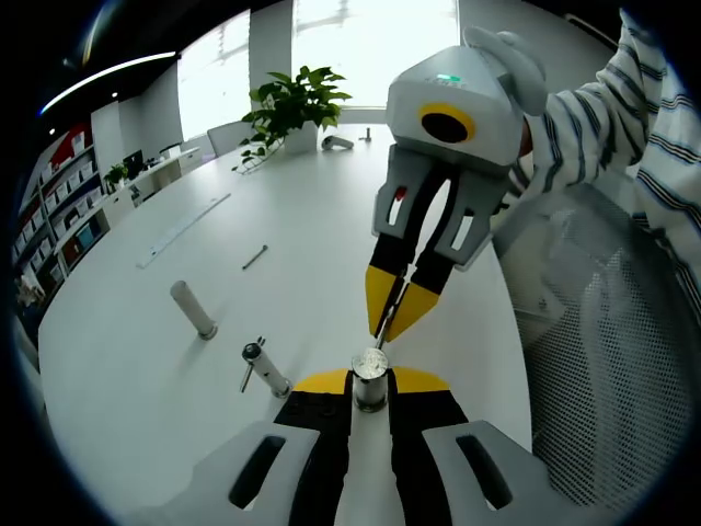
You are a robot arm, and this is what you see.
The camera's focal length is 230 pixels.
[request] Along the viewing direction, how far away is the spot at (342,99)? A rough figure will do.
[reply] 669 millimeters
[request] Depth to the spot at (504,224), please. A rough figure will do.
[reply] 312 millimeters
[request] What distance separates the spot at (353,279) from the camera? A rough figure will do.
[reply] 258 millimeters
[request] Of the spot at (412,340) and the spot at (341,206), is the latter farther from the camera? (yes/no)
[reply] yes
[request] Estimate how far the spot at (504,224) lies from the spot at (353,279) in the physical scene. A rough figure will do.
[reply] 249 millimeters
